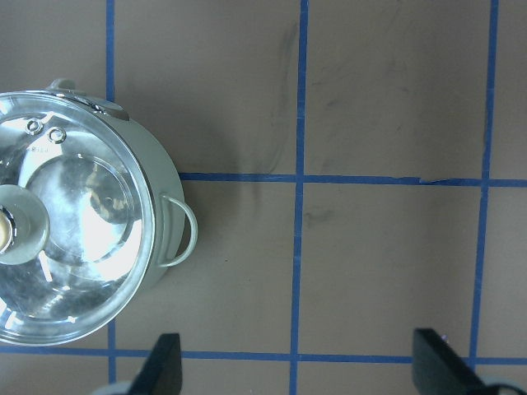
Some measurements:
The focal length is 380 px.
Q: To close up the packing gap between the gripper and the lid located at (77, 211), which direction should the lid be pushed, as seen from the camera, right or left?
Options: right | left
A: right
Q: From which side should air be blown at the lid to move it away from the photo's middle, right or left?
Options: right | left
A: right
